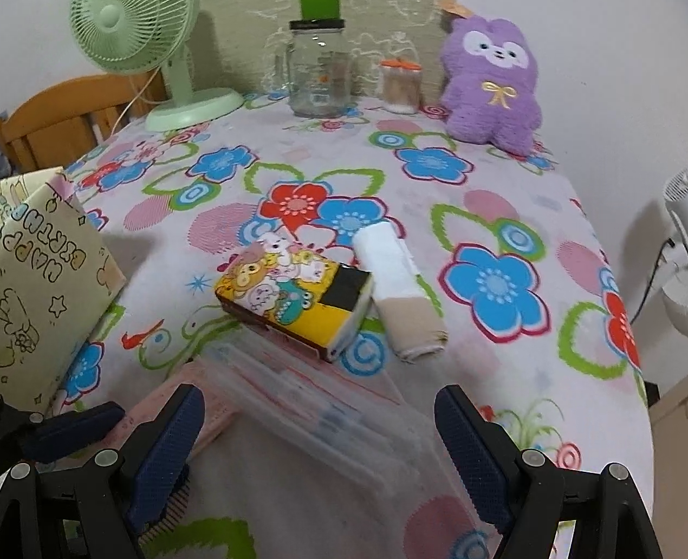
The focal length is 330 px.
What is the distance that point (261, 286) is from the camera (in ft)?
0.56

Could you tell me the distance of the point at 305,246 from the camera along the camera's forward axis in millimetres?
226

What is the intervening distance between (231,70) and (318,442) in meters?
0.63

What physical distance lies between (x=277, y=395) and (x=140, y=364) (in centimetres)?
8.4

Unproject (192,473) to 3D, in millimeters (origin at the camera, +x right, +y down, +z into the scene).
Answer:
(-67, 86, 120)

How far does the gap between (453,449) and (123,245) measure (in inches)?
10.51

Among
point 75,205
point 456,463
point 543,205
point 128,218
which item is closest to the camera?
point 456,463

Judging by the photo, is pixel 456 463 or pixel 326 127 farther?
pixel 326 127

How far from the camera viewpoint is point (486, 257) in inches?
8.80

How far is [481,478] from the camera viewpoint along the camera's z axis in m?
0.07

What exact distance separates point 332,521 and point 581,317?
19.8 cm

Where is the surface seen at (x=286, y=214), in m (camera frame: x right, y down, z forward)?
(-0.044, -0.051, 0.252)

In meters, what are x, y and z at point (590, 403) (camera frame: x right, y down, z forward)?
(0.144, 0.068, 0.143)

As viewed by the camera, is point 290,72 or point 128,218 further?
point 290,72

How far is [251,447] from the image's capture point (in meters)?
0.13

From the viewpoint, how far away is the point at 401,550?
3.97 inches

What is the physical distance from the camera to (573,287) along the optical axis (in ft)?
0.68

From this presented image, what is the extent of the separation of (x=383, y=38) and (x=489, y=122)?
0.767ft

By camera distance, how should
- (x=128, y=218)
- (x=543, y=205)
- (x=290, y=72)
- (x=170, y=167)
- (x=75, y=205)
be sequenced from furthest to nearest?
(x=290, y=72) → (x=170, y=167) → (x=543, y=205) → (x=128, y=218) → (x=75, y=205)

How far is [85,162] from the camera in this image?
0.38 meters

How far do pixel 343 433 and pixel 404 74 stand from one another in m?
0.43

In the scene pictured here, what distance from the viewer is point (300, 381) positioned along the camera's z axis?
0.494 feet

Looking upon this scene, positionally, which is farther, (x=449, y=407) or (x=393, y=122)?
(x=393, y=122)
